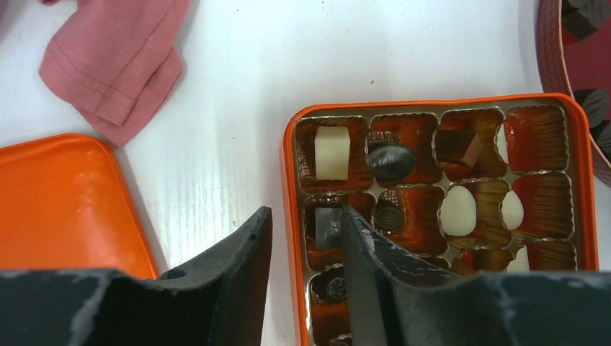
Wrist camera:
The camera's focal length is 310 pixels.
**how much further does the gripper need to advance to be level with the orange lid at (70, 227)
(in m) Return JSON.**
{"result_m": 0.018}

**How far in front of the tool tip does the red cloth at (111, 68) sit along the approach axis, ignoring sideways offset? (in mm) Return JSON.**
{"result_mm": 83}

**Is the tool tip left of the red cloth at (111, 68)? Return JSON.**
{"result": false}

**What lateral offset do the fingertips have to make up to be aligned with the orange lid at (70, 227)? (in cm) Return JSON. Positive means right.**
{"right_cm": -14.9}

